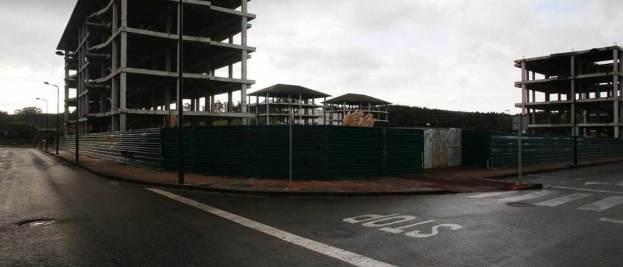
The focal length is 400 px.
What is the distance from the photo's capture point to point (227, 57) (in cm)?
4825

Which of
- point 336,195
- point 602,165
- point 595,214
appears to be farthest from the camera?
point 602,165

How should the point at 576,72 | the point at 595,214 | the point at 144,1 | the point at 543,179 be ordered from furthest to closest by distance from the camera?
the point at 576,72
the point at 144,1
the point at 543,179
the point at 595,214

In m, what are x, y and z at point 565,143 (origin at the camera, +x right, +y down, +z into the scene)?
(18.16, 0.68, 28.41)

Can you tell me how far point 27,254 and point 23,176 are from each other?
14.5 m

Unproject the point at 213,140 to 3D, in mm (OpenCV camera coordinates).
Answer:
(-3891, 280, 15781)

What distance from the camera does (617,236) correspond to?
6445 mm

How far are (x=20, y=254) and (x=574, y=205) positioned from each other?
11162mm

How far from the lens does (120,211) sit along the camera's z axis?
853 centimetres

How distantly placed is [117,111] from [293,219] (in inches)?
1457

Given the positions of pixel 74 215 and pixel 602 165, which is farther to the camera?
pixel 602 165

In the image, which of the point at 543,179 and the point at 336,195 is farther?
the point at 543,179

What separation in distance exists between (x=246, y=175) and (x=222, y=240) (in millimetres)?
8831

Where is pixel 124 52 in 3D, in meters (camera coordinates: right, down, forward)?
(-17.72, -7.67, 37.66)

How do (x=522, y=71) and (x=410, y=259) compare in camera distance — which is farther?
(x=522, y=71)

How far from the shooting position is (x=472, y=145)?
20.3 metres

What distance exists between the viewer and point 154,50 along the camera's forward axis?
45500mm

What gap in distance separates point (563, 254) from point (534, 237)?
0.97 m

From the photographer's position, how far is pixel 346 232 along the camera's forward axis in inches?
261

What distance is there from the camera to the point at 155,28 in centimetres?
4725

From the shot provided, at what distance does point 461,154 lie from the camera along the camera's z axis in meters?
20.6

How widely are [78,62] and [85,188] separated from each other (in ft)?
72.3

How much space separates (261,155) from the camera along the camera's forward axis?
14.6m
